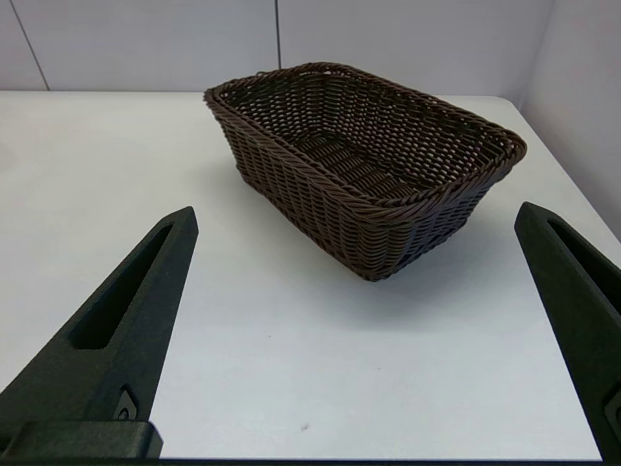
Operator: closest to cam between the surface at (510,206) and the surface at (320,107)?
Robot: The surface at (510,206)
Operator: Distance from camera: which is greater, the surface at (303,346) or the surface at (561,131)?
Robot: The surface at (561,131)
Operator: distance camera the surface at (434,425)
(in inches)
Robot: About 12 inches
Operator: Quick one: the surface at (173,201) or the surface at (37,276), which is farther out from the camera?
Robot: The surface at (173,201)
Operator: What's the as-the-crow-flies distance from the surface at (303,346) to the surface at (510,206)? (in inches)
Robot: About 14 inches
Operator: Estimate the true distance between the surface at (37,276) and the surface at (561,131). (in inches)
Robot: About 31 inches
